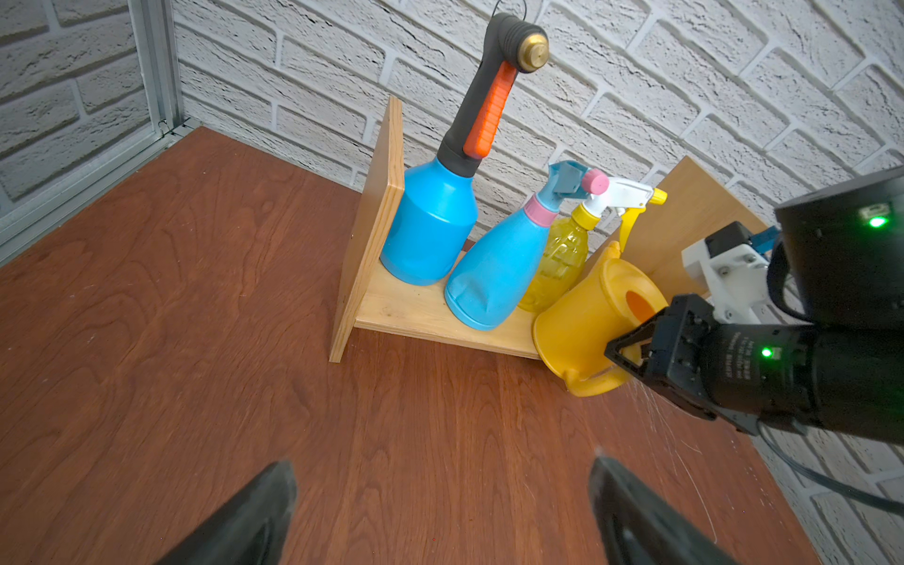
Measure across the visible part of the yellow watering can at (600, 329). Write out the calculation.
Real size ≈ 14.5 cm
Edge pixels: (556, 374), (650, 280)
Size in the image = √((650 − 556)² + (374 − 280)²) = 133 px
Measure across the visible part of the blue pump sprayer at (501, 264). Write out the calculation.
Real size ≈ 19.2 cm
Edge pixels: (460, 320), (579, 163)
Size in the image = √((579 − 460)² + (320 − 163)²) = 197 px
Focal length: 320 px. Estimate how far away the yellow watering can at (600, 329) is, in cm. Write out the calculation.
Distance = focal length × real size / size in the image = 320 × 14.5 / 133 = 34.9 cm
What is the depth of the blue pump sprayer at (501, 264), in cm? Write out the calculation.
Distance = focal length × real size / size in the image = 320 × 19.2 / 197 = 31.2 cm
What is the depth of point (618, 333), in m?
0.322
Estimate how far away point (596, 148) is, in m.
0.543
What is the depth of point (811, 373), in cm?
17.6
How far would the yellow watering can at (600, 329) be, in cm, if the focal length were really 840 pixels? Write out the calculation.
Distance = focal length × real size / size in the image = 840 × 14.5 / 133 = 91.6 cm
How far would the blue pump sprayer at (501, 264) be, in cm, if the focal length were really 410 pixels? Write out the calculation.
Distance = focal length × real size / size in the image = 410 × 19.2 / 197 = 40.0 cm
